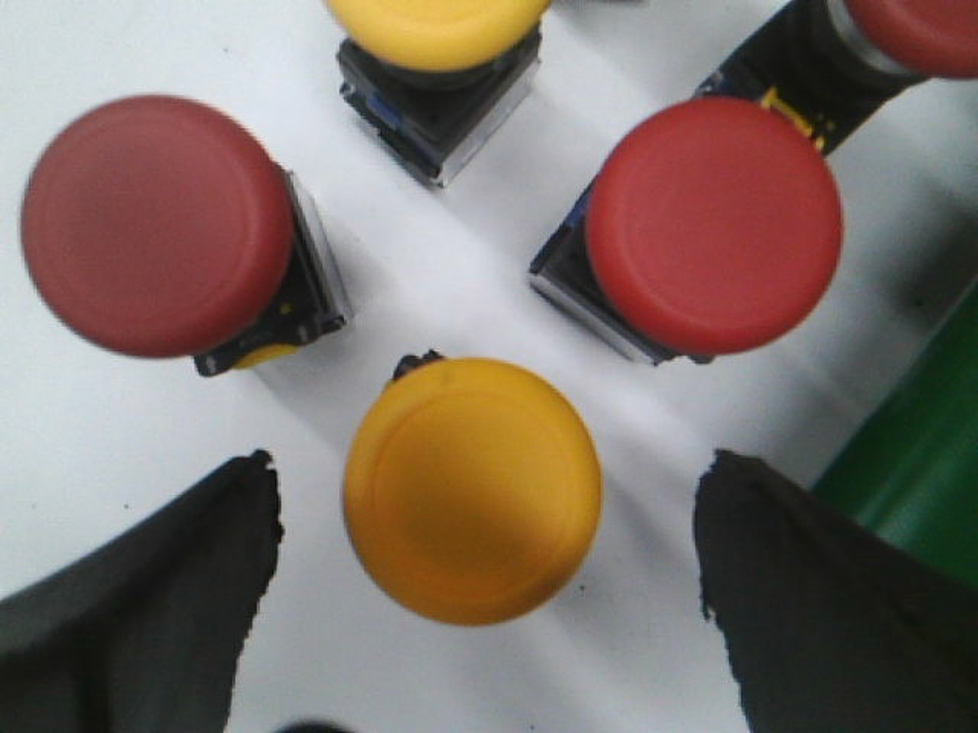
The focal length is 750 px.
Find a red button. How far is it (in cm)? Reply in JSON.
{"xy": [158, 214], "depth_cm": 10.8}
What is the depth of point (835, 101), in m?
0.146
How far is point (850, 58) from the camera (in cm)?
13.0
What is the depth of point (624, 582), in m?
0.182
